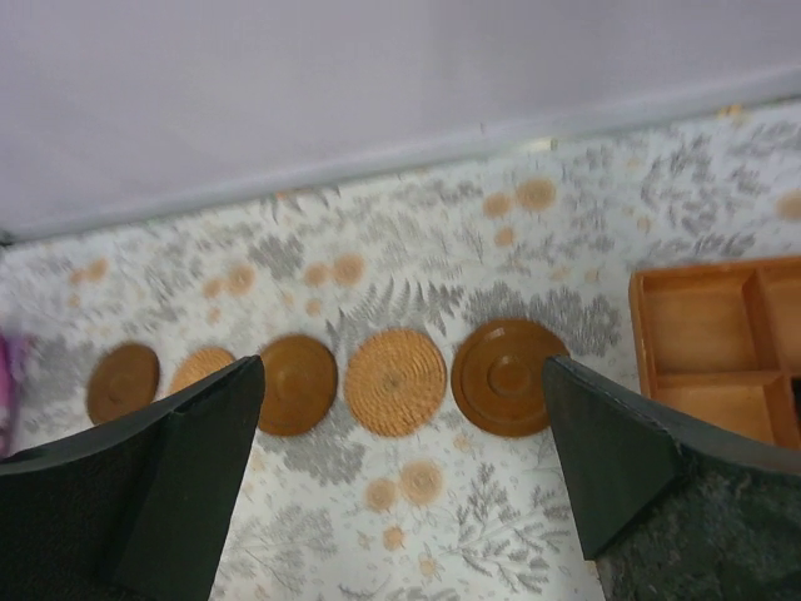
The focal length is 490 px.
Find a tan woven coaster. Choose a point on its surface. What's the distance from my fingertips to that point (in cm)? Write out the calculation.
Where the fingertips would meet: pixel (402, 367), depth ~ 14.9 cm
Tan woven coaster: pixel (396, 374), depth ~ 48.1 cm
Forward = object depth - fingertip depth = 48.1 - 14.9 = 33.2 cm
Right of the fingertips ~ -0.8 cm
Down from the fingertips ~ 4.9 cm
Distance = sqrt(forward**2 + right**2 + down**2) = sqrt(33.2**2 + (-0.8)**2 + 4.9**2) = 33.6 cm
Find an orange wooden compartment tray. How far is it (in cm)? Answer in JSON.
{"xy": [716, 326], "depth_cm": 40.0}
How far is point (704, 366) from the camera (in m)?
0.393
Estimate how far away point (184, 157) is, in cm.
59.3
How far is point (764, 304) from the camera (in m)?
0.359
